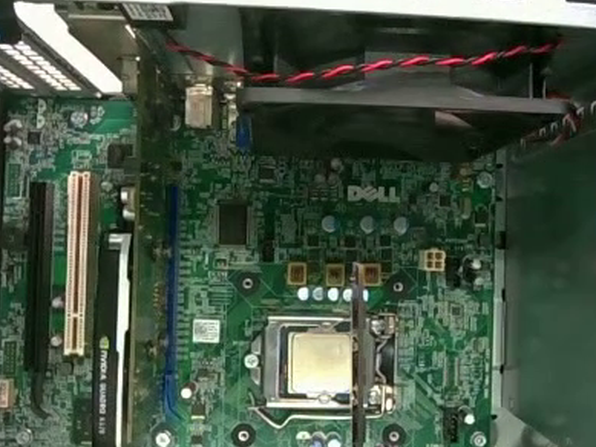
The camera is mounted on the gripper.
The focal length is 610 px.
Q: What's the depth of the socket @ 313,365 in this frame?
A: Approximately 11.7 inches.
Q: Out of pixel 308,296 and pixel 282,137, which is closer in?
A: It's pixel 282,137.
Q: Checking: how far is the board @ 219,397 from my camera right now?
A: 11.8 inches, roughly.
